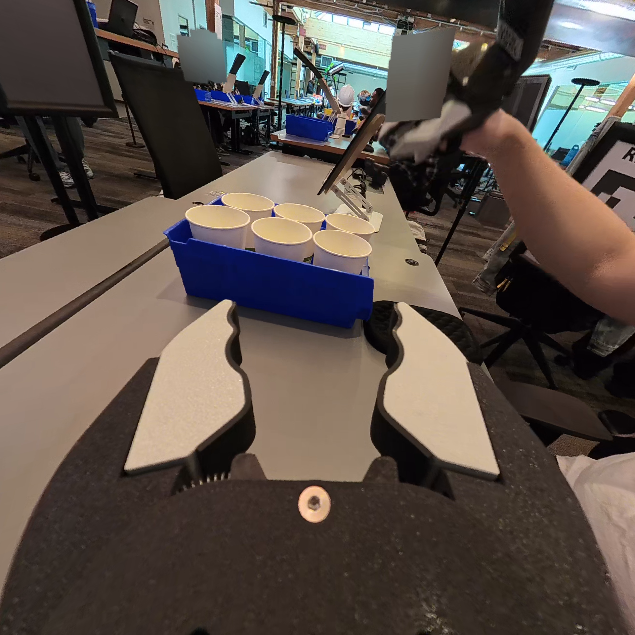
[INFO] farther from camera (the surface at x=132, y=394 vs the surface at x=92, y=300): surface at x=92, y=300
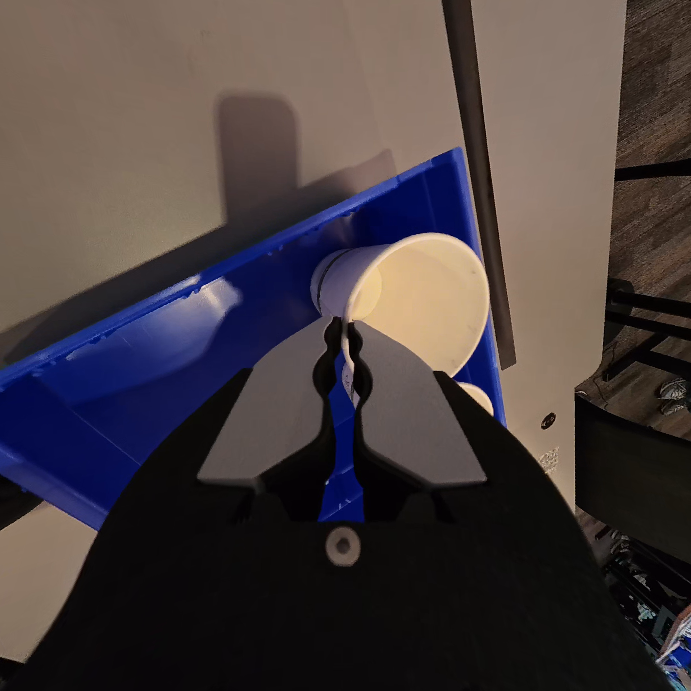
[INFO] farther from camera (the surface at x=199, y=183 vs the surface at x=390, y=403): surface at x=199, y=183
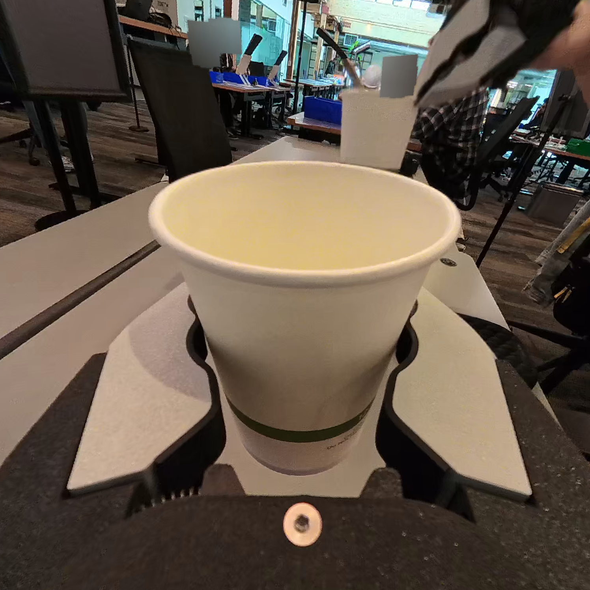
[INFO] farther from camera (the surface at x=6, y=231 vs the surface at x=64, y=102): surface at x=6, y=231
